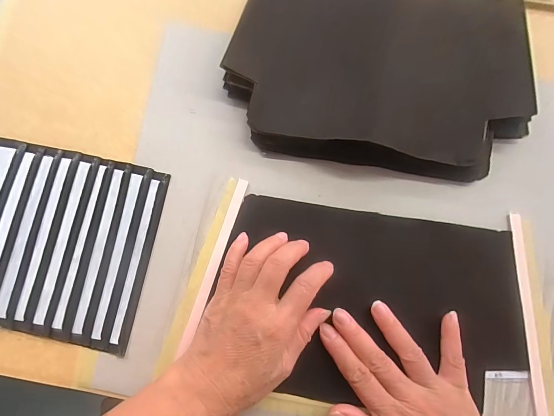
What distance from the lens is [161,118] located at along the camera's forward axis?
13.22 inches

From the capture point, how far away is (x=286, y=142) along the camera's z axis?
322mm

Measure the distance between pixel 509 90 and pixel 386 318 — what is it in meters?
0.233

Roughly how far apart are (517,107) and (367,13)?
16.0 centimetres

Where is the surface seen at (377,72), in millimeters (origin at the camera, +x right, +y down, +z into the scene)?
(88, -120, 321)

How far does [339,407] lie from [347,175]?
20.9 cm

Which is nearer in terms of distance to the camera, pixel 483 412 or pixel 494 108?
pixel 483 412

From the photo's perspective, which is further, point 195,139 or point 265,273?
point 195,139

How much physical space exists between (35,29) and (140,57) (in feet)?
0.376

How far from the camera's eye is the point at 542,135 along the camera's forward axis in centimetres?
35.5

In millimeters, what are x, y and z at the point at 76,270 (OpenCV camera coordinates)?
(-187, 58, 290)

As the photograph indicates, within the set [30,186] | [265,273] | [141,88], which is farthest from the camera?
[141,88]

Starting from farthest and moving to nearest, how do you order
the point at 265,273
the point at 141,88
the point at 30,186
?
the point at 141,88
the point at 30,186
the point at 265,273

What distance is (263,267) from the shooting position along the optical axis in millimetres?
268

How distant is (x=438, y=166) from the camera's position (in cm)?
32.8

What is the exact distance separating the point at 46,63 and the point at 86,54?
41 millimetres

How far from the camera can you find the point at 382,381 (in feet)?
0.887

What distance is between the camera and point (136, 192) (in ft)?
1.029

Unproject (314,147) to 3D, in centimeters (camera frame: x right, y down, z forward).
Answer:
(3.3, -5.5, 32.3)

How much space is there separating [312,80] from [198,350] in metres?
0.261

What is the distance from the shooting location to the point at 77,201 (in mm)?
304

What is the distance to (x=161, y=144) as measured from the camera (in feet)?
1.077
